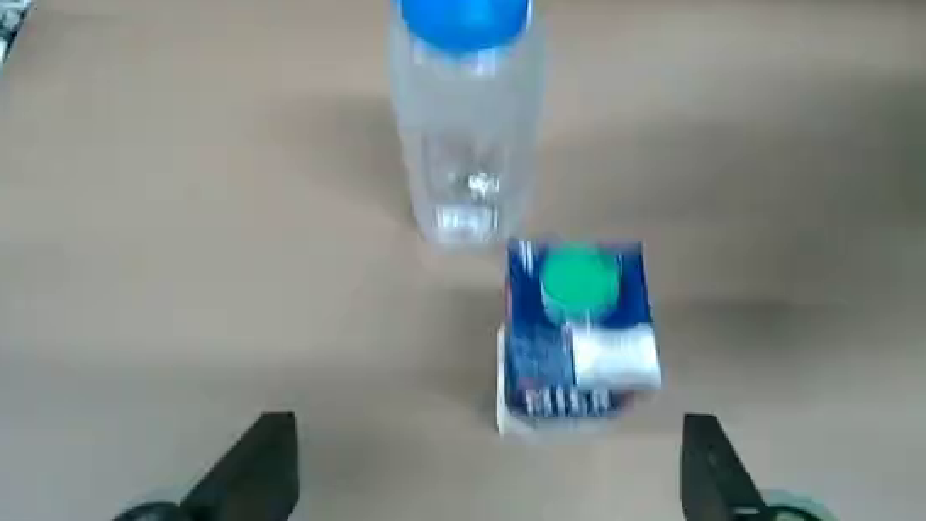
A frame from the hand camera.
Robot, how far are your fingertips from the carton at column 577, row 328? 15.2 centimeters
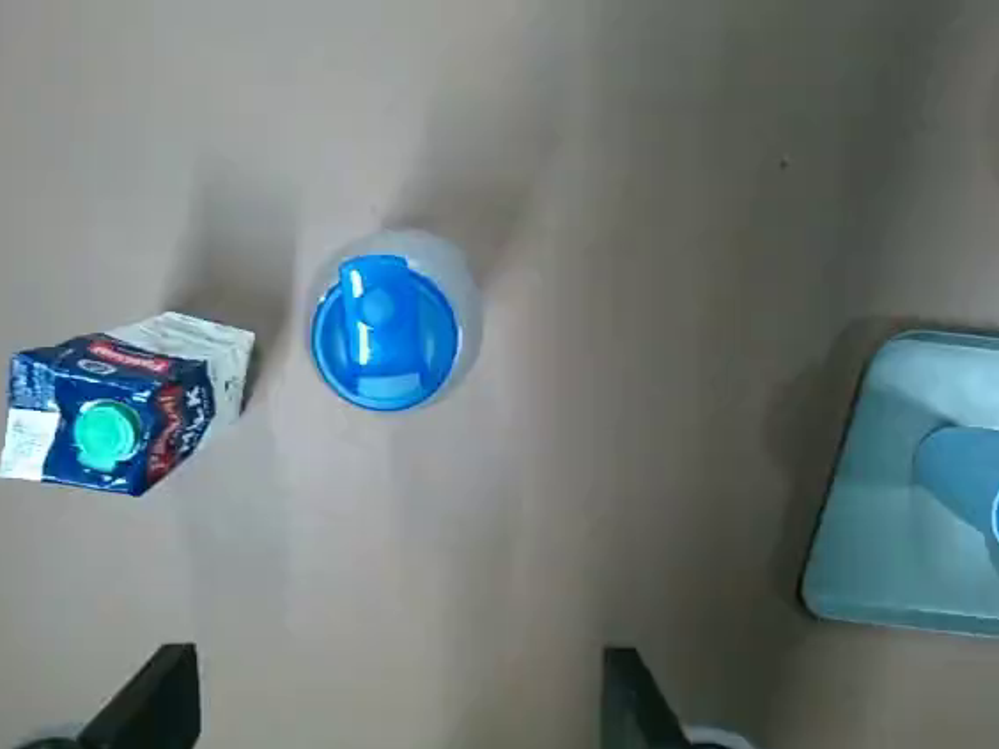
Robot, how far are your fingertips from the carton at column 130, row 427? 25.9 centimeters
